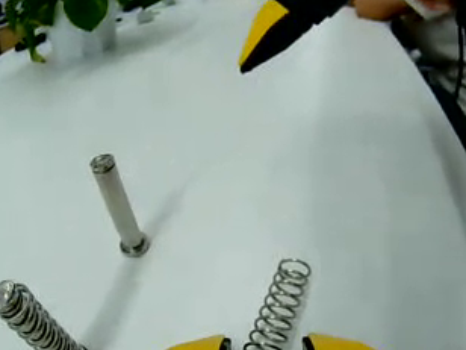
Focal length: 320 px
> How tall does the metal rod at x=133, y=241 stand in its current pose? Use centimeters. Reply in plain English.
I'd say 5.8 cm.
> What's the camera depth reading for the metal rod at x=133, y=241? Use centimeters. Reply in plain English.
16.2 cm from the camera.
